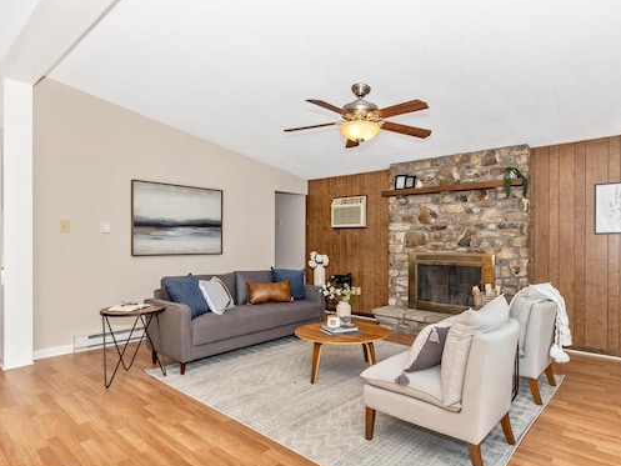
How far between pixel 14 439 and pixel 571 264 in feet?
17.2

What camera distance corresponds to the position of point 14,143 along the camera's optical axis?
4050 mm

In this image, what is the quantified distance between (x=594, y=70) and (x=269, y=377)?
368 centimetres

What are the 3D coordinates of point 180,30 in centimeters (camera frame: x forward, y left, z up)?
(331, 100, 157)

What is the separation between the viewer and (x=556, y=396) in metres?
3.07

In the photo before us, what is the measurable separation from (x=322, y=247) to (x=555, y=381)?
4.35 metres

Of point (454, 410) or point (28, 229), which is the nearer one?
point (454, 410)

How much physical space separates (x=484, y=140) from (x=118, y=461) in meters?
4.66

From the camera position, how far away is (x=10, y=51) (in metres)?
3.83

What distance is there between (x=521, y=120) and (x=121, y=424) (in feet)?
14.7

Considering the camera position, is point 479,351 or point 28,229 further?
point 28,229

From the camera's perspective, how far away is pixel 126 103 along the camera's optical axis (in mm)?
4877

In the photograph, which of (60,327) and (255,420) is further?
(60,327)

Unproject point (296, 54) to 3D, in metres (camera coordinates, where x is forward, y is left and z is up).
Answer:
(3.39, 0.10, 1.46)

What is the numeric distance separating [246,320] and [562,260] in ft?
12.0

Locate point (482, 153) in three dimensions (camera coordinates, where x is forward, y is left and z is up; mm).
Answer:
(4972, -2190, 1006)

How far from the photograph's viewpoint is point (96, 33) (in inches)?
139

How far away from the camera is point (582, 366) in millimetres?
3794

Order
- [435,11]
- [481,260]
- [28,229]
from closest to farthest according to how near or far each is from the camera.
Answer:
[435,11] < [28,229] < [481,260]

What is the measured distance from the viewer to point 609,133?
4050mm

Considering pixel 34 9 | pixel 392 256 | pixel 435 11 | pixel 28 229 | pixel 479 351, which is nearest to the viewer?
pixel 479 351

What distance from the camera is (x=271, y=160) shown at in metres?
6.43

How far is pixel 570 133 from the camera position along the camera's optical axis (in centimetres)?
418
